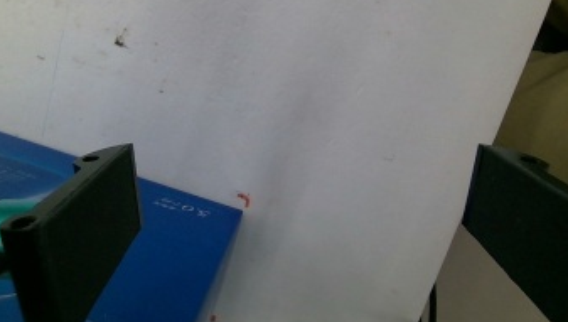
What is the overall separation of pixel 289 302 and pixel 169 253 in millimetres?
122

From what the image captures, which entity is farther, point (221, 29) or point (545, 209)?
point (221, 29)

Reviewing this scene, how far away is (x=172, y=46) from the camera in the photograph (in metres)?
0.240

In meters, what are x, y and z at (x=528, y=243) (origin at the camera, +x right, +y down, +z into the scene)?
(0.053, 0.018, 0.082)

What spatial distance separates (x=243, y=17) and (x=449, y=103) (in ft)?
0.478

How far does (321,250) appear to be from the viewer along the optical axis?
0.261m

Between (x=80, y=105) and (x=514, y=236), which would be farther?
(x=80, y=105)

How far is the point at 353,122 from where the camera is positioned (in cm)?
24.5

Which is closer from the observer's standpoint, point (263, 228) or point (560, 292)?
point (560, 292)

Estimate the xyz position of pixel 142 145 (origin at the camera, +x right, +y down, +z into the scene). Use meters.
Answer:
(-0.099, -0.011, 0.252)

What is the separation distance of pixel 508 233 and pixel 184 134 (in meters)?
0.205

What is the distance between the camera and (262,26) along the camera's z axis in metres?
0.236

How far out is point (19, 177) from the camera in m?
0.199

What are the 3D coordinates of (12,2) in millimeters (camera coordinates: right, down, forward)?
(-185, -108, 238)

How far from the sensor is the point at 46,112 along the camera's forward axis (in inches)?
9.82

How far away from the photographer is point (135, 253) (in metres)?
0.171

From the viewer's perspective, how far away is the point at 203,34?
0.781 ft

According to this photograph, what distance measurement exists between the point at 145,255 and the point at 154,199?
0.062 metres

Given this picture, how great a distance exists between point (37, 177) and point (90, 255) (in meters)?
0.164

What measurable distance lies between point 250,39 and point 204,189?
0.107m

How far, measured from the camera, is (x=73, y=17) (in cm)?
23.8
